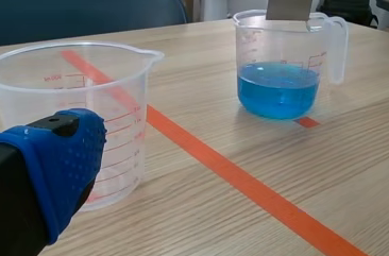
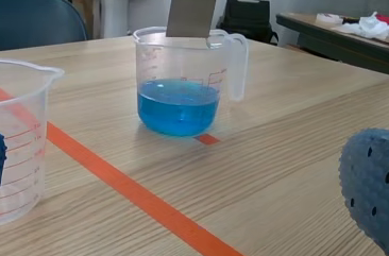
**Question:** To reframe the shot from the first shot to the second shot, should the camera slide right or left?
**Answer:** right

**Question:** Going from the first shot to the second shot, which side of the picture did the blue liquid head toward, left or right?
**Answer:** left

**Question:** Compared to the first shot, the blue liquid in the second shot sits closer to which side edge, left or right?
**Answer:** left

